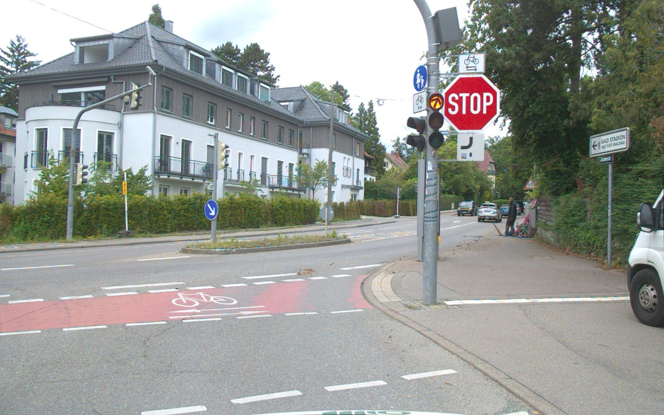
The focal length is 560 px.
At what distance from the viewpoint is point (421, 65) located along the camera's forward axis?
8.87m

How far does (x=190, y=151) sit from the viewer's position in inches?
1528

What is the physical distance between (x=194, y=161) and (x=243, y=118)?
756 centimetres

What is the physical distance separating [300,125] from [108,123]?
2175 centimetres

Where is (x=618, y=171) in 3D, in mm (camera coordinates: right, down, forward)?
(7111, -789, 14151)

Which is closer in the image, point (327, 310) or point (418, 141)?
point (327, 310)

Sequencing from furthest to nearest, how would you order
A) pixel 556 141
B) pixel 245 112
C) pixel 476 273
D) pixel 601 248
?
pixel 245 112 → pixel 556 141 → pixel 601 248 → pixel 476 273

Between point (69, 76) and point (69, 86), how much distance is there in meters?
0.87

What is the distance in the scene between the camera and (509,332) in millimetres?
6989

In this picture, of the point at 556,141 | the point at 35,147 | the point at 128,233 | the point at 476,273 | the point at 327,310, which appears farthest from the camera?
the point at 35,147

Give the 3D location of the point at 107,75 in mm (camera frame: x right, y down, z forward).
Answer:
(-15008, -7987, 36428)

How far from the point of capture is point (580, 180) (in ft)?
56.8

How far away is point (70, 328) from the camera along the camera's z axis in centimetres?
678

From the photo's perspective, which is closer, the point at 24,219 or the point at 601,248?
the point at 601,248

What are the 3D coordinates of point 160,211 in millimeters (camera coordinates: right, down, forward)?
(-9102, 382, 28754)

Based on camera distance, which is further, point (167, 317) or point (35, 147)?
point (35, 147)

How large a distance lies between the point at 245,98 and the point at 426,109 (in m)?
36.3

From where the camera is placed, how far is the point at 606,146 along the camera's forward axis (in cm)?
1371

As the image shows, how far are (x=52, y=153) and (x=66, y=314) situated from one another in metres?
30.4

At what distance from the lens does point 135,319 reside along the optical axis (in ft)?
23.8

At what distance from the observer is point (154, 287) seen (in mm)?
10075

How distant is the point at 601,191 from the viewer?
15.3 metres

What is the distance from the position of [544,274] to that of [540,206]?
45.5ft
